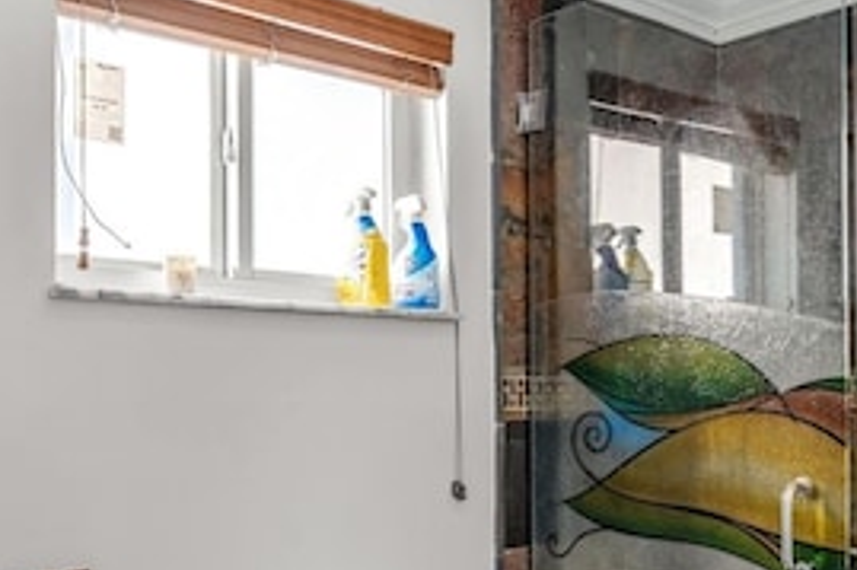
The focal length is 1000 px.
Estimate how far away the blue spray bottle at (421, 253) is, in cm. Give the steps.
Endpoints: (418, 194), (418, 311)
Physical size ~ 25.0 cm
Apparent size = 311 - 194 = 117 px
Depth = focal length * physical size / apparent size = 1000 * 25.0 / 117 = 213.7 cm
